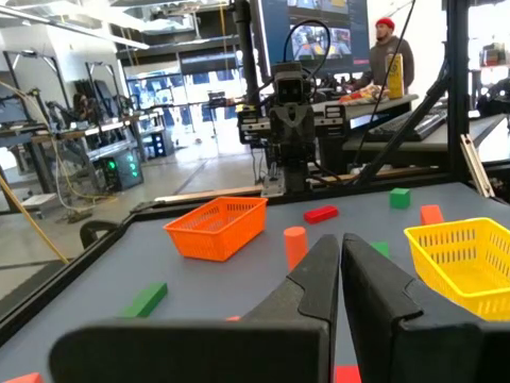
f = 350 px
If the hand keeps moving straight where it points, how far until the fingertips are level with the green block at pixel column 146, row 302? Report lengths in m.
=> 0.256
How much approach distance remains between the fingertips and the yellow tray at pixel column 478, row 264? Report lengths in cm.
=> 28.2
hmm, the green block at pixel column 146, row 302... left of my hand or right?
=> left
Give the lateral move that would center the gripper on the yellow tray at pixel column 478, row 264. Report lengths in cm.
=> right 20.8
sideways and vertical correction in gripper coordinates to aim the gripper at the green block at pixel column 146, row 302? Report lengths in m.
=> left 0.209 / down 0.214
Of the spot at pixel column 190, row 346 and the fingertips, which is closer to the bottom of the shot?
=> the spot at pixel column 190, row 346
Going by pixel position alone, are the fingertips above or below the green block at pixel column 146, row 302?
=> above
